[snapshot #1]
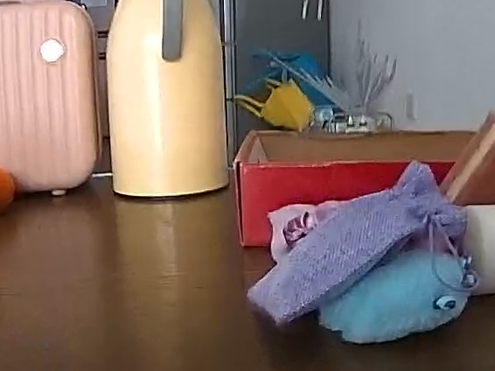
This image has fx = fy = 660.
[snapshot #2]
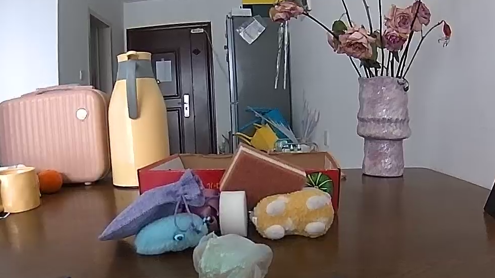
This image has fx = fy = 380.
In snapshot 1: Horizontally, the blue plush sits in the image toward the right.
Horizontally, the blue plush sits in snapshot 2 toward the left.
